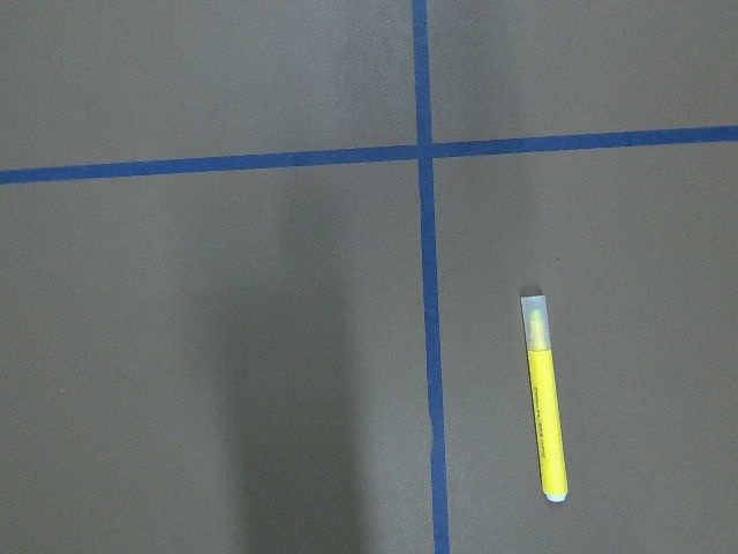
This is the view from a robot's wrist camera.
**Find the distance between the surface at (92, 331) and the camera. Answer in a sentence.**
It's roughly 384 mm from the lens.

**Give the depth of the yellow pen at (546, 401) relative to the camera. Answer in a sentence.**
The yellow pen at (546, 401) sits about 354 mm away.

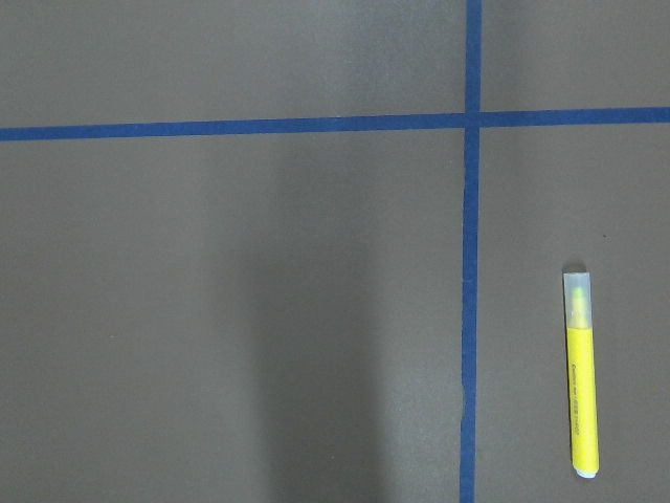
**Find the distance between the surface at (30, 70) and the camera. Answer in a sentence.**
It's roughly 374 mm from the lens.

**Give the depth of the yellow marker pen at (583, 377) relative to the camera. Answer in a sentence.**
The yellow marker pen at (583, 377) sits about 319 mm away.

